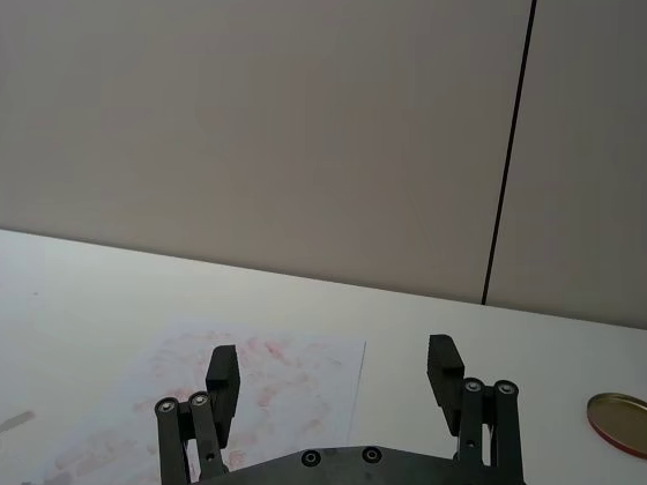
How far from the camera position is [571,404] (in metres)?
0.384

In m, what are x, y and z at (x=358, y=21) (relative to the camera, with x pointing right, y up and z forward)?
(0.040, 0.249, 0.505)

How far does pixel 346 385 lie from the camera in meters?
0.399

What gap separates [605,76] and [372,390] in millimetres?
397

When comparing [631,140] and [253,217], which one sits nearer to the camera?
[631,140]

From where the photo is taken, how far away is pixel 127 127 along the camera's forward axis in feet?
2.002

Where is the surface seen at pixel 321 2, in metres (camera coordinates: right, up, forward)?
(-0.002, 0.272, 0.508)

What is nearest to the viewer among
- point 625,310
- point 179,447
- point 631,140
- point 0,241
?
point 179,447

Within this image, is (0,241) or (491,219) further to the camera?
(0,241)

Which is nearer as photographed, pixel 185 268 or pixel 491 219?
pixel 491 219

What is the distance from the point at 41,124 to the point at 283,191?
1.206 feet

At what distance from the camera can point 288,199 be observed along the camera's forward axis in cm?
58.7

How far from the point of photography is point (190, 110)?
58.2 centimetres

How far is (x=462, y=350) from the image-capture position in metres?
0.450

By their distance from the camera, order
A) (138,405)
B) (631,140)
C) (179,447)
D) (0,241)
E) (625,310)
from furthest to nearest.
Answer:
(0,241) > (625,310) > (631,140) > (138,405) > (179,447)

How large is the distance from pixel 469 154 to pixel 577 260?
0.577ft

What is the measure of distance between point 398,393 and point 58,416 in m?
0.273

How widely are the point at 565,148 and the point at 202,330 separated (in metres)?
0.435

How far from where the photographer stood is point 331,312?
50.8 centimetres

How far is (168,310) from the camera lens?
502 mm

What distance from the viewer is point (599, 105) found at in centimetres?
47.1

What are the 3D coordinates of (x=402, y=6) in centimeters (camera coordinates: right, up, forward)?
(8.6, 25.8, 49.0)

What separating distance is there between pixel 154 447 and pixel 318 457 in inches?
10.74
